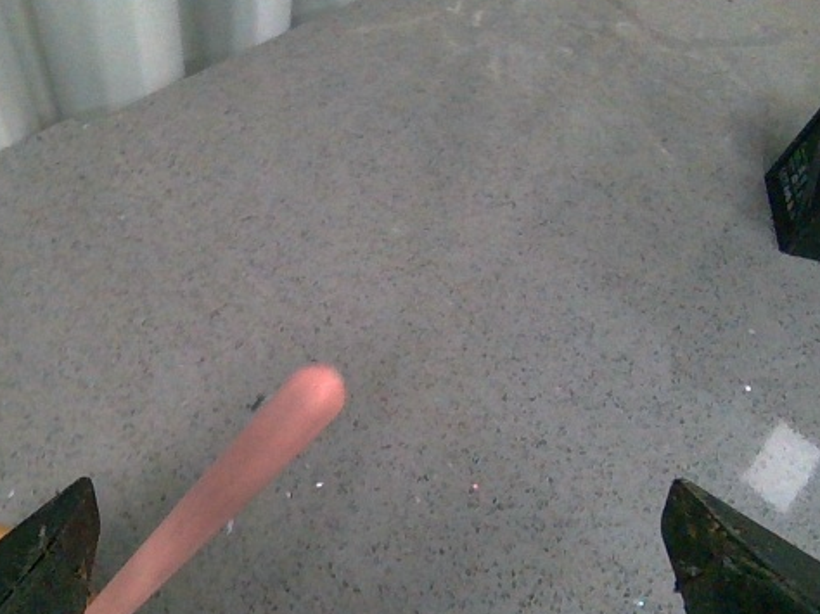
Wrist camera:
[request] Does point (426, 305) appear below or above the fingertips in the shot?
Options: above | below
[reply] above
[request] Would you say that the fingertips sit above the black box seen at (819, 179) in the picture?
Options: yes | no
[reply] no
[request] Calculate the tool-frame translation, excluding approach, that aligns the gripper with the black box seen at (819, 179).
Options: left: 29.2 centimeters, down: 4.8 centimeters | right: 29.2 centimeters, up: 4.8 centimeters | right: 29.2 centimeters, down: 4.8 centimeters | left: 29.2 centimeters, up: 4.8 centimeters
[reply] right: 29.2 centimeters, down: 4.8 centimeters
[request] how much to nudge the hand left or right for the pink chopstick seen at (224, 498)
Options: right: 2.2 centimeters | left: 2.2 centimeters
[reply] left: 2.2 centimeters
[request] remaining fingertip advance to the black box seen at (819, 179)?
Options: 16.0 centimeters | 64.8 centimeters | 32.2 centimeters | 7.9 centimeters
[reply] 32.2 centimeters
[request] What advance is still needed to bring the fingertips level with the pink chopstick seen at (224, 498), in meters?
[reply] 0.008 meters
